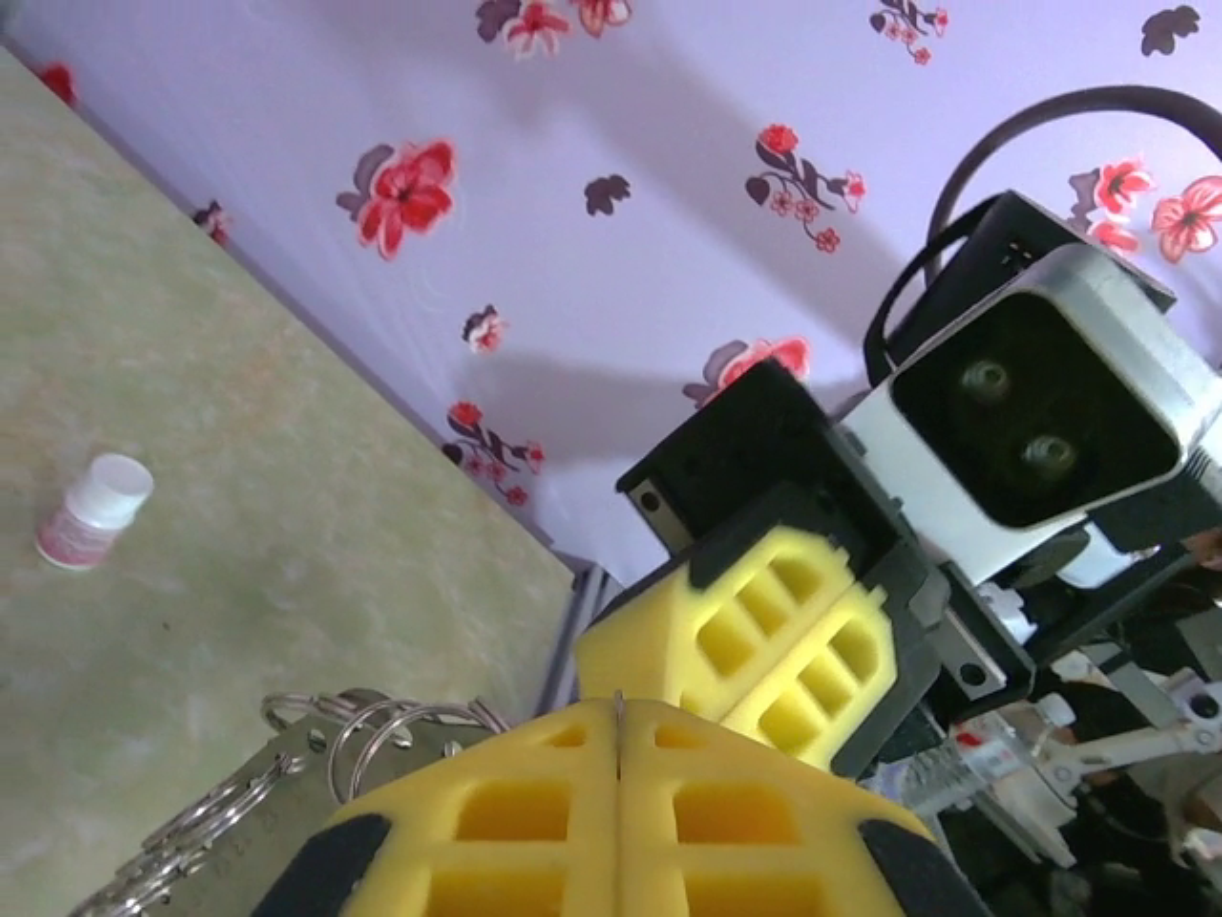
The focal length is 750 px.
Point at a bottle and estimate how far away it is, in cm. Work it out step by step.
Location: (107, 495)
Edges: (55, 564), (132, 461)
Size in the image = sqrt((132 - 55)^2 + (564 - 461)^2) = 129 px
Actual size ≈ 5.7 cm
Distance from the camera = focal length * actual size / size in the image = 750 * 5.7 / 129 = 33.1 cm
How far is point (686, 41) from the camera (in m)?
0.618
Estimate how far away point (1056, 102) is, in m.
0.601
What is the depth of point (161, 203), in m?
0.622
